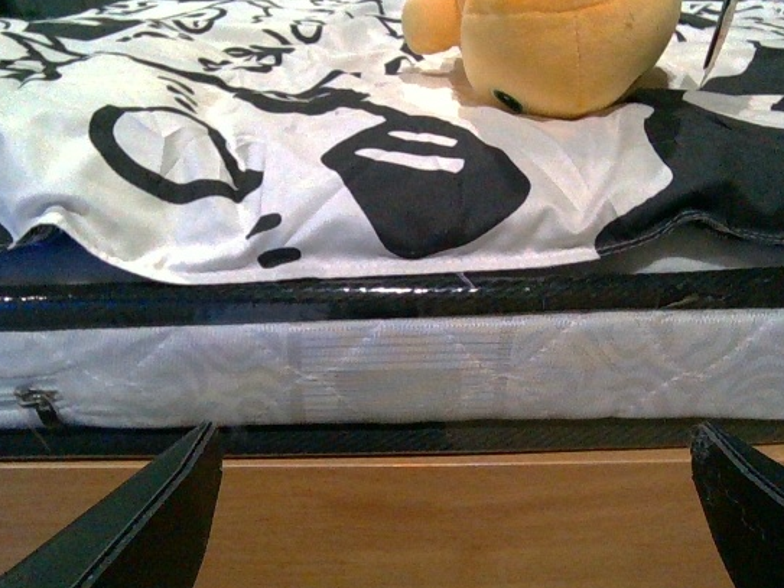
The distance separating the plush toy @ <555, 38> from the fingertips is 21 cm.
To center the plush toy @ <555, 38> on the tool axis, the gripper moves 6 cm to the right and 5 cm up.
